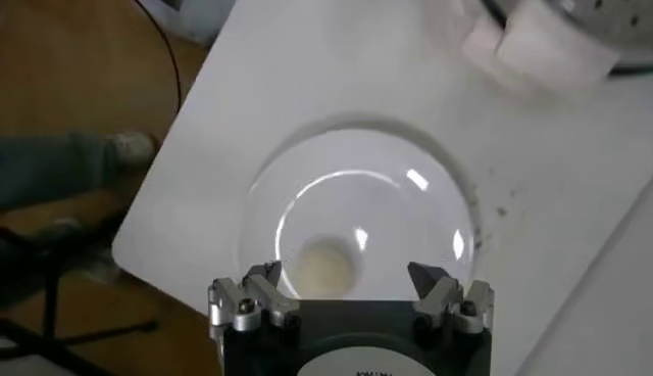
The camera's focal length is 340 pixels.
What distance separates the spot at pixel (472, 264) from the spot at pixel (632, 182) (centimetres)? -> Approx. 24.0 centimeters
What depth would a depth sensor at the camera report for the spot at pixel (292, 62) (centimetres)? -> Approx. 43.8 centimeters
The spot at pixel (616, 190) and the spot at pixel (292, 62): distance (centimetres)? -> Approx. 47.3 centimeters
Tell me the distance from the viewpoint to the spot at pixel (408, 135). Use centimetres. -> Approx. 44.8 centimeters
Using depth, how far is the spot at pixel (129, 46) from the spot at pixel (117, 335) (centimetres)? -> Approx. 107.0 centimeters
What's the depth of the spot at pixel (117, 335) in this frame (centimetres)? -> Approx. 126.9 centimeters
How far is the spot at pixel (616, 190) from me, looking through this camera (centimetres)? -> Approx. 45.3 centimeters
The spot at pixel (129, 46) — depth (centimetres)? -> Approx. 116.2 centimeters
